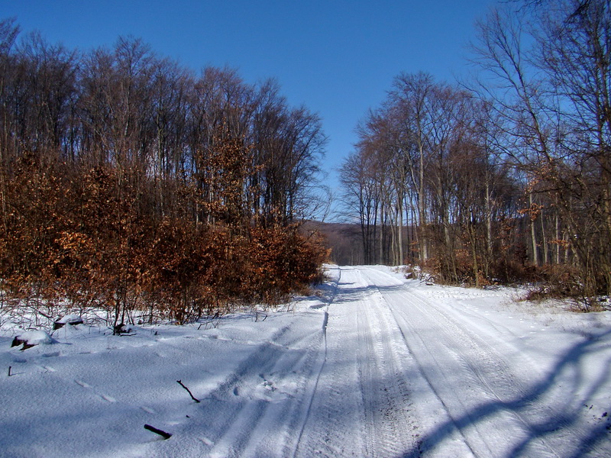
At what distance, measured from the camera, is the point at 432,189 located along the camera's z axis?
70.7 ft

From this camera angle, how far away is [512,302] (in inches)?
441

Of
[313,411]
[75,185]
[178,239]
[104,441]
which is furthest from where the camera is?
[75,185]

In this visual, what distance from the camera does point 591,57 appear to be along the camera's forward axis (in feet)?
31.3

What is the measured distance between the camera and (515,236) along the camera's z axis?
60.8 feet

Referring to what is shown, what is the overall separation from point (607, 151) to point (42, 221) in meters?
14.4

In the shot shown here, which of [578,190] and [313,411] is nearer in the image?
[313,411]

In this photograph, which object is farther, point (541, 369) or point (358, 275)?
point (358, 275)

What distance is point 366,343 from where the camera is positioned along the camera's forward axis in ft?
23.5

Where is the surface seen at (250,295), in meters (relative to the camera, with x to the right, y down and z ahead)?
(-1.65, 2.01, 11.73)

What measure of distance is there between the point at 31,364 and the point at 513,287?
17.0 m

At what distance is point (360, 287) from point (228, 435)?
17078 mm

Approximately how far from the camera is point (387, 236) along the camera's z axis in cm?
6054

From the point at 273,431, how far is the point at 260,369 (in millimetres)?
1790

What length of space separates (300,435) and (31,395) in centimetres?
243

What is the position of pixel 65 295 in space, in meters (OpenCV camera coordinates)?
(-4.81, 1.32, 7.76)

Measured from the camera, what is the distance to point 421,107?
2702 centimetres

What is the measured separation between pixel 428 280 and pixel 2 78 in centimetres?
2598

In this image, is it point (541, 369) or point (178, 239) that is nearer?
point (541, 369)

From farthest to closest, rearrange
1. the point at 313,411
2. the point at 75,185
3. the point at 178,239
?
the point at 75,185 → the point at 178,239 → the point at 313,411

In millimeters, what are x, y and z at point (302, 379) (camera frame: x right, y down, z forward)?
(-38, 1958, 5063)

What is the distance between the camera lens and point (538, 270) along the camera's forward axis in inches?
654

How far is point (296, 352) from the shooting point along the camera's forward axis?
6.40m
